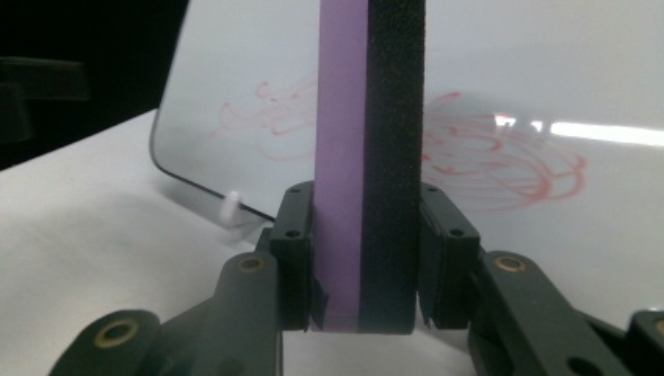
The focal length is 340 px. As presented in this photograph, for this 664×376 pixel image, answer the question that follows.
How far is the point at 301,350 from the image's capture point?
17.0 cm

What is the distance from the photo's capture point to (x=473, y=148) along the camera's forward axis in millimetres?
156

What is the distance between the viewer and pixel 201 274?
218mm

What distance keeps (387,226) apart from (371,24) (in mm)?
44

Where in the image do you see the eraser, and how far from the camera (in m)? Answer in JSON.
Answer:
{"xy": [368, 157], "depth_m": 0.074}

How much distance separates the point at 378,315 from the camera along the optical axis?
0.077 m

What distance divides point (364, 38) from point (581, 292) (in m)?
0.127

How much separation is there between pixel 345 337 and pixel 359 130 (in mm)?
132

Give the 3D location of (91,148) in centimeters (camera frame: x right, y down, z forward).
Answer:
(-28.6, -4.7, 40.3)

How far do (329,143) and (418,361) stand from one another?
5.11 inches

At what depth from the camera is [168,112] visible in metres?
0.289

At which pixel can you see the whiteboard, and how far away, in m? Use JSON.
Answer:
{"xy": [550, 71], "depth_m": 0.144}

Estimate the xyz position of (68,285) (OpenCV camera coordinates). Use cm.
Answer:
(-17.5, 6.5, 22.4)

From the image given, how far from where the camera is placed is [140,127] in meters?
0.434

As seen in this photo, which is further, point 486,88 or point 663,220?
point 486,88

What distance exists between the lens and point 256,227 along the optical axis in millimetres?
247

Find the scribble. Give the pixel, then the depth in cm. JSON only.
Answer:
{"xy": [503, 162], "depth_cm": 14.9}

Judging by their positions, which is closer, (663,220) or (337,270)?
(337,270)

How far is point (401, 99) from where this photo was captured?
74 mm

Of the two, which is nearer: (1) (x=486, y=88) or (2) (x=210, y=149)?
(1) (x=486, y=88)
